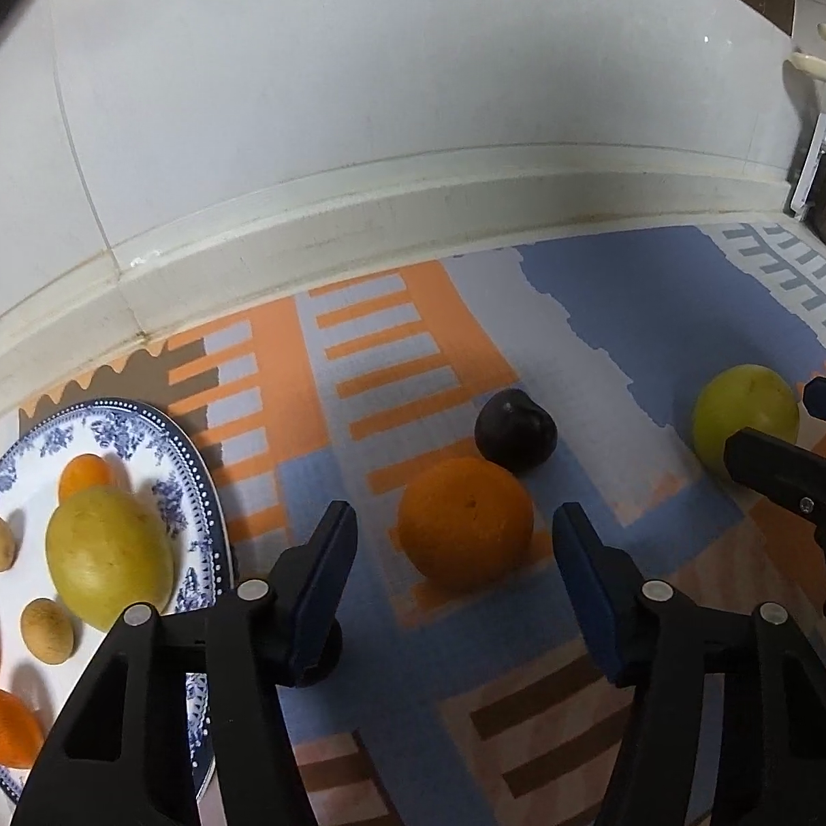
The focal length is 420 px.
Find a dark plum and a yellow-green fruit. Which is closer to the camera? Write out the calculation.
Dark plum: at (515, 432), depth ≈ 14.1 cm
Yellow-green fruit: at (109, 558), depth ≈ 8.6 cm
Depths: 8.6 < 14.1
Closer: yellow-green fruit
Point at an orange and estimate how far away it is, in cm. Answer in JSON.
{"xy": [466, 520], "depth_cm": 11.0}
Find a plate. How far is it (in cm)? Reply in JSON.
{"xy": [187, 486], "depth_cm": 13.4}
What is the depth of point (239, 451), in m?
0.159
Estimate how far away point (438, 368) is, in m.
0.190
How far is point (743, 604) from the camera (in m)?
0.115
